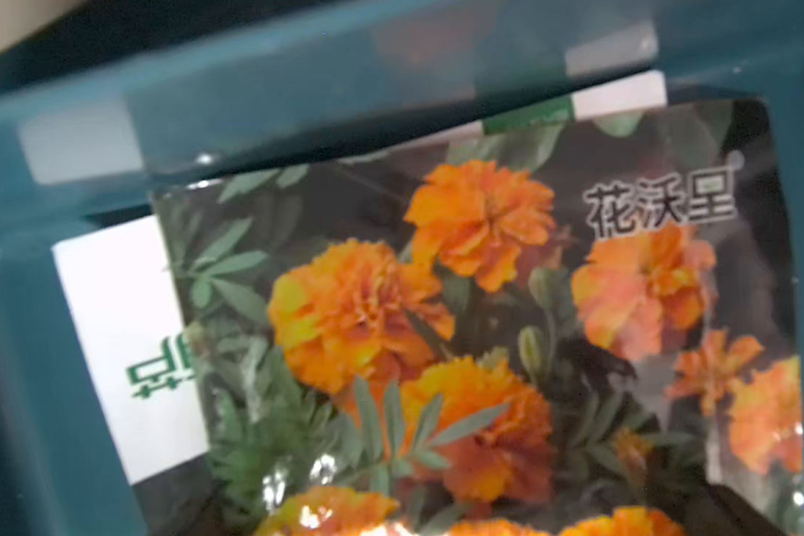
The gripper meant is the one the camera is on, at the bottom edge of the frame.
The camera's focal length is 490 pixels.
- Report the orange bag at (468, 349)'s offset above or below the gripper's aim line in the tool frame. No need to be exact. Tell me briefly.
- The gripper should go 3 centimetres up.
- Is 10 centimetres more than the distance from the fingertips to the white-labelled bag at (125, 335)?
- yes
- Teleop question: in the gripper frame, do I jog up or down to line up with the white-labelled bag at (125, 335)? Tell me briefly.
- It's up.
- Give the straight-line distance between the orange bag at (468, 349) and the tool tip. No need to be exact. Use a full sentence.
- Right now, the orange bag at (468, 349) is 3 centimetres from the gripper tips.
